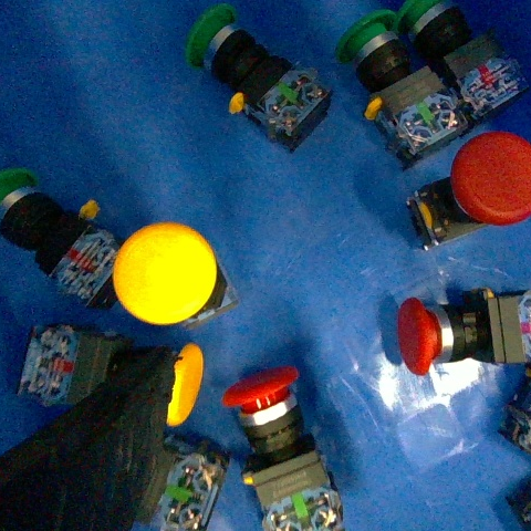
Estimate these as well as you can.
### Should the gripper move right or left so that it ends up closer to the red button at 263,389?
left

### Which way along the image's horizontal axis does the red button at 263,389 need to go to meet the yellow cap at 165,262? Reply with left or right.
left

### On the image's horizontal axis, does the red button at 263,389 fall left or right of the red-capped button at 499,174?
left

